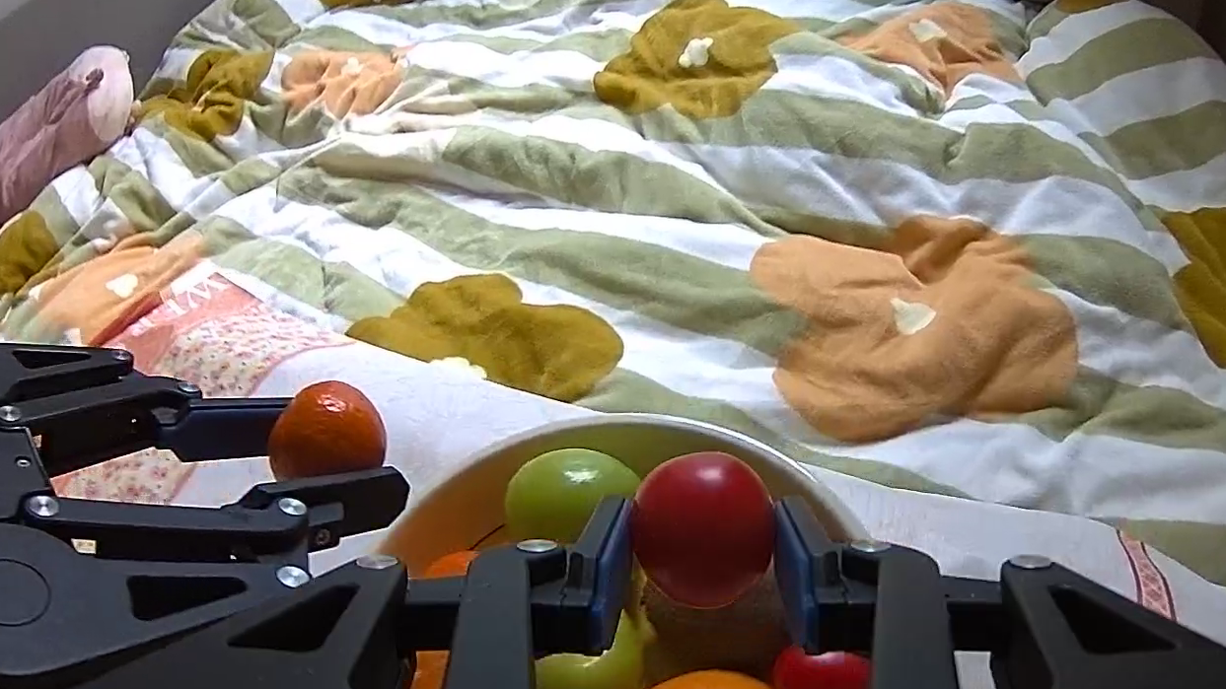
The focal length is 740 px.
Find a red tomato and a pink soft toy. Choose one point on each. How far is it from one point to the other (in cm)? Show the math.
Red tomato: at (705, 515), depth ≈ 13.2 cm
Pink soft toy: at (86, 92), depth ≈ 82.2 cm
Offset across the image ≈ 106.6 cm
Depth offset = 82.2 - 13.2 = 69.0 cm
Distance = √(offset across the image² + depth offset²) = √(106.6² + 69.0²) = 127.0 cm
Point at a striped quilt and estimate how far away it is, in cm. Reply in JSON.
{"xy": [979, 247], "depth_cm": 63.0}
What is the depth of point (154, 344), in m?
0.409
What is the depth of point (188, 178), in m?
0.909
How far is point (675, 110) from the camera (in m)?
0.818
